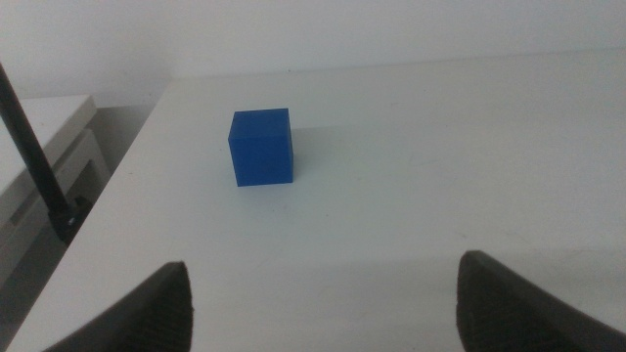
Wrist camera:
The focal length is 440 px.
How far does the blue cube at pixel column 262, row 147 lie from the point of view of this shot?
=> Roughly 37.2cm.
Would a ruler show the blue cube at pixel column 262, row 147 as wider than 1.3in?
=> Yes.
